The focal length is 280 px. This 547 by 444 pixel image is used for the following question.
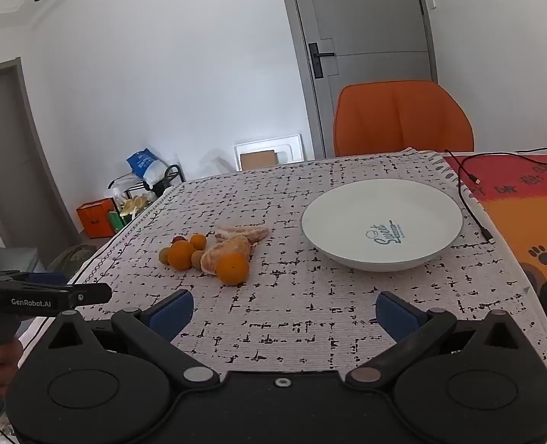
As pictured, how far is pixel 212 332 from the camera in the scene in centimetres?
27.0

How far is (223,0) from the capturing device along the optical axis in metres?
1.41

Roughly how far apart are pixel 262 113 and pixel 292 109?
0.20 meters

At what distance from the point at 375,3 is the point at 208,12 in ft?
3.49

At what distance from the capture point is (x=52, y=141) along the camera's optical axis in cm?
209.8

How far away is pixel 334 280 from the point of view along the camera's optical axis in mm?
302

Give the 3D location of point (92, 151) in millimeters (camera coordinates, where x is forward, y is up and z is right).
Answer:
(2107, 627, -1611)

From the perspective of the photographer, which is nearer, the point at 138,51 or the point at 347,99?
the point at 347,99

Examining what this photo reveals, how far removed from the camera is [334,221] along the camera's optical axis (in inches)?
15.11

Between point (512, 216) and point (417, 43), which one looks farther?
point (417, 43)

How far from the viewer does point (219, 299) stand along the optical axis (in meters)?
0.32

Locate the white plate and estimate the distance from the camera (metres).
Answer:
(382,224), 0.365 metres

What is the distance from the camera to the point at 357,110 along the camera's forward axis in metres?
0.80

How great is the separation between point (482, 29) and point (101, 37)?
247.3 cm

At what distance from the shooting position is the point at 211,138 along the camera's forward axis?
1929 millimetres

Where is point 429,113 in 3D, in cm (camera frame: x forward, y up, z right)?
(77.8, 35.4, 50.1)

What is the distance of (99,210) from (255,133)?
155.7cm

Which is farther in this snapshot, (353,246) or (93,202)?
(93,202)
